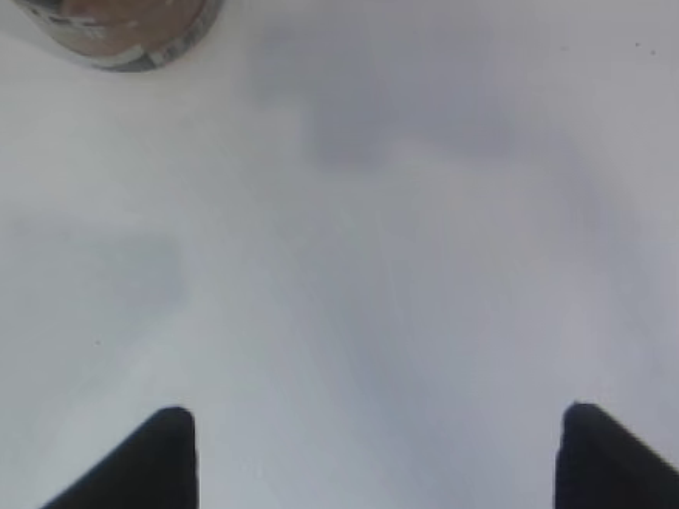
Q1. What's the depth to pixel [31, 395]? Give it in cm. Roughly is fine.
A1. 26 centimetres

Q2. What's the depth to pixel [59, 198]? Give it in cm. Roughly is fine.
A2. 26 centimetres

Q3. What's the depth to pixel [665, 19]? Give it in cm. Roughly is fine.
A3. 27 centimetres

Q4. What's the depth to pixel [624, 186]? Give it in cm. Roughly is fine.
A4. 27 centimetres

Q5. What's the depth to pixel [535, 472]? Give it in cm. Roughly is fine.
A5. 27 centimetres

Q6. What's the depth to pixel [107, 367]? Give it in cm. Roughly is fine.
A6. 26 centimetres

